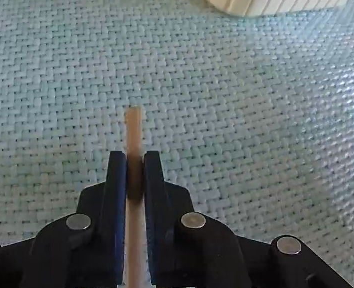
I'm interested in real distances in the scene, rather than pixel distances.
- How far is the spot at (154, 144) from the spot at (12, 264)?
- 4.0 inches
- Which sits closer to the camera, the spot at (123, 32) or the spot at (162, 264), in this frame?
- the spot at (162, 264)
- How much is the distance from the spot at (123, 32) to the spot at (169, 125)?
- 2.7 inches
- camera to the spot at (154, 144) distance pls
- 6.3 inches
